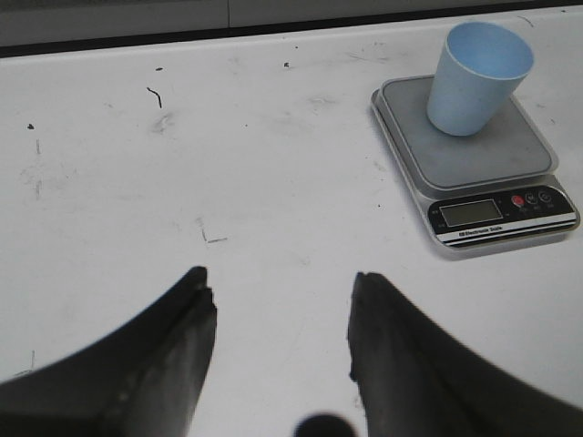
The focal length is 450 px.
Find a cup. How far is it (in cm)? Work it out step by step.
Location: (485, 61)
Endpoints: (439, 62), (508, 97)
Size in pixels = √((508 − 439)² + (97 − 62)²) = 77 px
Actual size ≈ 6.5 cm
Depth = focal length × actual size / size in pixels = 450 × 6.5 / 77 = 38.0 cm
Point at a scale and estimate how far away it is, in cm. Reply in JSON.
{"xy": [485, 188], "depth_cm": 41.5}
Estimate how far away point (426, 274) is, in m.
0.390
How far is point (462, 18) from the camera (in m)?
0.615
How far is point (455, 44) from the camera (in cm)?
39.8
